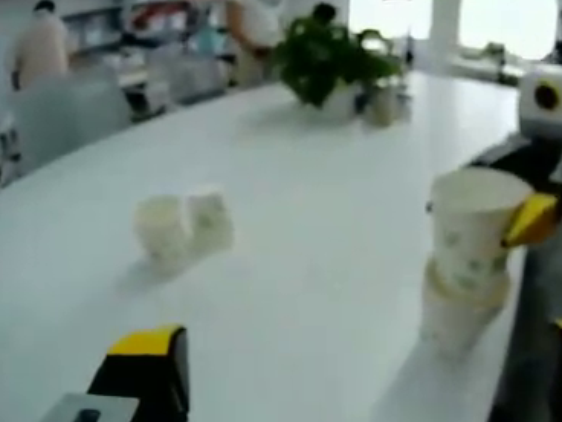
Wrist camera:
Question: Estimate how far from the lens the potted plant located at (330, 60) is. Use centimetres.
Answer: 74.9 cm

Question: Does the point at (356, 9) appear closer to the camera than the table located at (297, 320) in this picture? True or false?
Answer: false

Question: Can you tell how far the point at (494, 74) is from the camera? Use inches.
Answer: 96.7 in

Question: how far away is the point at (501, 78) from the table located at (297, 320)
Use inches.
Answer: 122.5 in

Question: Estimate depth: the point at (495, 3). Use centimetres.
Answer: 337.5 cm

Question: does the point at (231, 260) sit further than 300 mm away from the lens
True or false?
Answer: true

